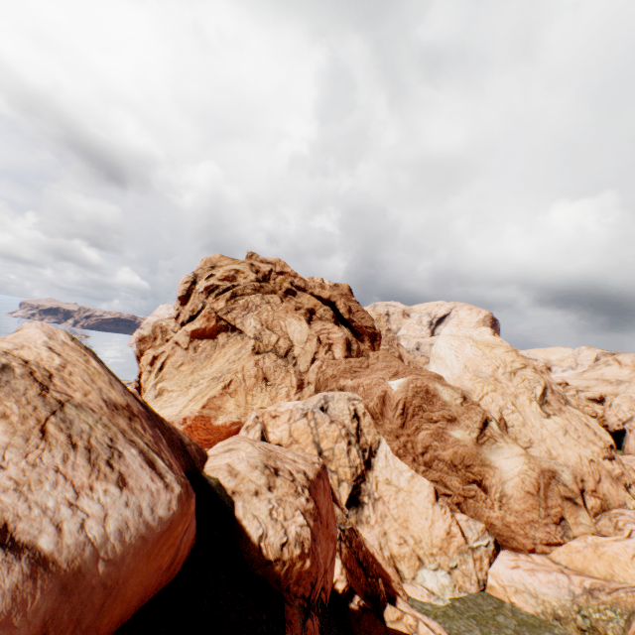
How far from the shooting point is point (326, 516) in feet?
31.0

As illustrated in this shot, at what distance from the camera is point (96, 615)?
2760 mm

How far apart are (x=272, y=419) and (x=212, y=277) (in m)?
21.2

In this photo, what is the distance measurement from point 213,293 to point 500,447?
34754 mm

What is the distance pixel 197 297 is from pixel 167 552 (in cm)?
4020

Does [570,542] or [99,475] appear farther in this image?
[570,542]

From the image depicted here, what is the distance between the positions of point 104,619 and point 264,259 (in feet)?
154

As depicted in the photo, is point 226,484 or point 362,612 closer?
point 226,484

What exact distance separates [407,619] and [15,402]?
21.1 meters

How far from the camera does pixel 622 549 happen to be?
20.7 metres

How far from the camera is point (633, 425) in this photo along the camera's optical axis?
5141 centimetres

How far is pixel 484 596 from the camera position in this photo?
20.7m

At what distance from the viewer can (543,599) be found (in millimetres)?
19500

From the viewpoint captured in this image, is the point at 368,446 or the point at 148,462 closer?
the point at 148,462

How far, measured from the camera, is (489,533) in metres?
24.2

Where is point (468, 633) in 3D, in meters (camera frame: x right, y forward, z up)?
(8.06, 16.91, -16.83)

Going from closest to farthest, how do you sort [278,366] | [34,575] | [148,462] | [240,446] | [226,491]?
[34,575]
[148,462]
[226,491]
[240,446]
[278,366]

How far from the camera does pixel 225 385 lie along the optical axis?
33594 mm

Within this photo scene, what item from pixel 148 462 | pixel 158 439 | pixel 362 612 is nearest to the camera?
pixel 148 462

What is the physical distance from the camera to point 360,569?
53.7ft

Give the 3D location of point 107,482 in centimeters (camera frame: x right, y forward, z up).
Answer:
(-231, 350, -182)

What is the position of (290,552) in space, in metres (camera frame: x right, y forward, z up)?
(-0.53, 6.18, -4.57)

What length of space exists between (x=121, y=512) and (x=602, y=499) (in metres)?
37.1
